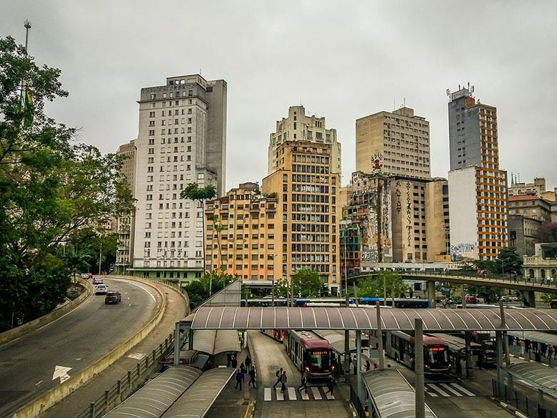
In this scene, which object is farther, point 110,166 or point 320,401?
point 110,166

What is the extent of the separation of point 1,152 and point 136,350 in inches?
756

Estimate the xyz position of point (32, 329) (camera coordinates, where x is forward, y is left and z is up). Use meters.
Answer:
(47.28, 23.84, -11.63)

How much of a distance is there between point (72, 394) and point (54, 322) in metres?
25.0

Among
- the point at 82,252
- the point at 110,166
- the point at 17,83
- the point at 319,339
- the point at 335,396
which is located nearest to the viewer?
the point at 17,83

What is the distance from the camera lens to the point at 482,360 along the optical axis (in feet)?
142

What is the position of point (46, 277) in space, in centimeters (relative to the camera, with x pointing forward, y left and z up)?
(5050, 2406, -710)

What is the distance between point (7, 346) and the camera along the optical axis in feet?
134

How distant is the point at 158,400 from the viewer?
2322cm

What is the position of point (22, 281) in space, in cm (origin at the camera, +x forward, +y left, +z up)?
(4581, 2404, -684)

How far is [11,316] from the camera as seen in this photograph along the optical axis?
4831 cm

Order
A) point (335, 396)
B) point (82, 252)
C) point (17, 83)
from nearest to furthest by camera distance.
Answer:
point (17, 83) < point (335, 396) < point (82, 252)

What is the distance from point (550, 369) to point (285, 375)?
1871 cm

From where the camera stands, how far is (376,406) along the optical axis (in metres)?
23.2

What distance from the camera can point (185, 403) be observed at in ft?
76.6

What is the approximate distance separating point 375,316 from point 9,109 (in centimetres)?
2563

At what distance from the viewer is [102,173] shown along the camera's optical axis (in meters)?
46.7

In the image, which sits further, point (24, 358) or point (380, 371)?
point (24, 358)

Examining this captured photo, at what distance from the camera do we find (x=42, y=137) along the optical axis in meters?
29.0

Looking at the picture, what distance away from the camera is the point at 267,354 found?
50.7 meters

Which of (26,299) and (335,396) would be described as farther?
(26,299)

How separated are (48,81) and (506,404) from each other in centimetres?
3448

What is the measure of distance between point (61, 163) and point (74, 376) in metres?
14.7
